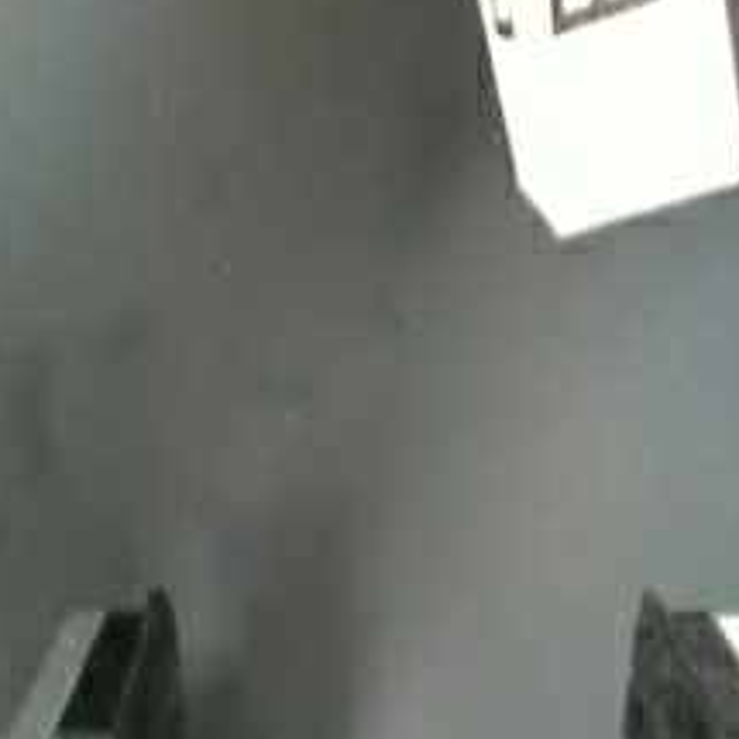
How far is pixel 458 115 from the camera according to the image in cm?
13.6

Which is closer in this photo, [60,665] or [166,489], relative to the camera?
[60,665]

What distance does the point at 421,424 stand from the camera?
15.2cm

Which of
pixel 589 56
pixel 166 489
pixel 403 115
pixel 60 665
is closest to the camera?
pixel 60 665

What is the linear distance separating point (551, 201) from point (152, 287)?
0.336 ft

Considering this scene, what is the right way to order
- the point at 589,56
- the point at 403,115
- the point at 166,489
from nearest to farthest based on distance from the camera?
the point at 589,56, the point at 403,115, the point at 166,489

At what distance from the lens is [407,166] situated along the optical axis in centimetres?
13.9

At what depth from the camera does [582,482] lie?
15.5 cm

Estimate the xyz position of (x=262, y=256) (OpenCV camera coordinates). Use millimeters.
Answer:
(-28, -17, 145)

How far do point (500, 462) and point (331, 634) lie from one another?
0.193 ft

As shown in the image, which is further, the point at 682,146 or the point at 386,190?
the point at 386,190

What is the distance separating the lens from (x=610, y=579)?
6.31 inches

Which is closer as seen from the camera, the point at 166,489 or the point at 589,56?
the point at 589,56

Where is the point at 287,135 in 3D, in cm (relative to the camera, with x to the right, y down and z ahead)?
(-2.1, -3.4, 13.8)

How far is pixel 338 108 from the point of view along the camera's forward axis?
0.448 ft

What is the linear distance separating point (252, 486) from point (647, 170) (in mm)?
110

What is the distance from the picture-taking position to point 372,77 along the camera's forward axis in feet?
0.443

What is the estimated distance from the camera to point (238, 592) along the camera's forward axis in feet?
0.539

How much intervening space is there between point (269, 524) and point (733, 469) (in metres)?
0.132

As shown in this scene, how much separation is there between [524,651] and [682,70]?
0.105 metres

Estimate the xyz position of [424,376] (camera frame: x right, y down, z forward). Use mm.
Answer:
(15, 1, 150)

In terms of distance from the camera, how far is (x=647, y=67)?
0.097m
